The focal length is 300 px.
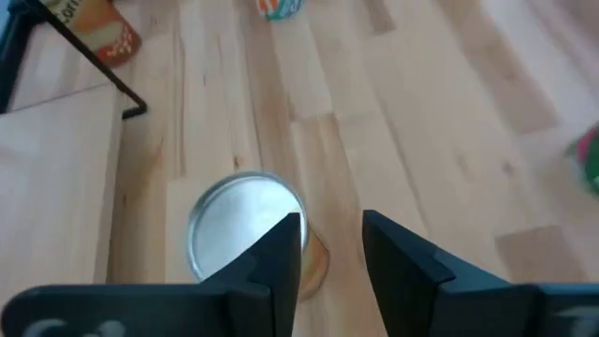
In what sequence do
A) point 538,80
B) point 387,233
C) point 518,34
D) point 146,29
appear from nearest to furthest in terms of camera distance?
point 387,233 < point 538,80 < point 518,34 < point 146,29

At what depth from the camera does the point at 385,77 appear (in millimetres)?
298

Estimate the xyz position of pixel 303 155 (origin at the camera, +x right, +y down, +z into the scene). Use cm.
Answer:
(0.1, -1.5, 28.0)

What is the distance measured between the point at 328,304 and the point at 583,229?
19.0cm

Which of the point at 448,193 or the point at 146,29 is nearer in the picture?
the point at 448,193

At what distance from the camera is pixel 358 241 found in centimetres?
24.0

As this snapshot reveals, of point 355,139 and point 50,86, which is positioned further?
point 50,86

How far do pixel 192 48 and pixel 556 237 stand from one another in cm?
40.4

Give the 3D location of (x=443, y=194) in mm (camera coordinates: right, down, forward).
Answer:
(113, 18, 242)

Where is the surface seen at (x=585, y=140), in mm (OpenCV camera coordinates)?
(208, -23, 220)

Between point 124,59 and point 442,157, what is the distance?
0.381 metres

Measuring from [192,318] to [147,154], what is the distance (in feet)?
1.044

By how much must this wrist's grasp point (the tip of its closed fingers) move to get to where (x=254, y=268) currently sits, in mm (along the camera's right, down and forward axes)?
(-20, 2, -45)

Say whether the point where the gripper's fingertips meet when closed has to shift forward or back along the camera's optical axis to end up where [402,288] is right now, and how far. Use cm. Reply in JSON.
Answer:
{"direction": "back", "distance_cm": 3.6}

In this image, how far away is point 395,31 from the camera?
0.319 metres

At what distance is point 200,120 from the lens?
12.63 inches

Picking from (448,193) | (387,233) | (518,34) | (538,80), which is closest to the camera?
(387,233)

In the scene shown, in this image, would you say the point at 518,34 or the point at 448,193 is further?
the point at 518,34

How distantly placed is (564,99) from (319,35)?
0.238m

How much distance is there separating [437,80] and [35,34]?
0.556m

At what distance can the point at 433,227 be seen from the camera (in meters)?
0.234

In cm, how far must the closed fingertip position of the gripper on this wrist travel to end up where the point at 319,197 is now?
15.1

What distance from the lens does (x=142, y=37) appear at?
0.396 metres

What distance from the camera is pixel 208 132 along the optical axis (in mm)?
312

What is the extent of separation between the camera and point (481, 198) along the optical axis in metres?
0.235

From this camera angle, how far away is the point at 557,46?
27.6 centimetres

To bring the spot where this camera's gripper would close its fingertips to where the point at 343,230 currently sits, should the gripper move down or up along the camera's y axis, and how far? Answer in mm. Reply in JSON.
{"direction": "down", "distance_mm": 29}
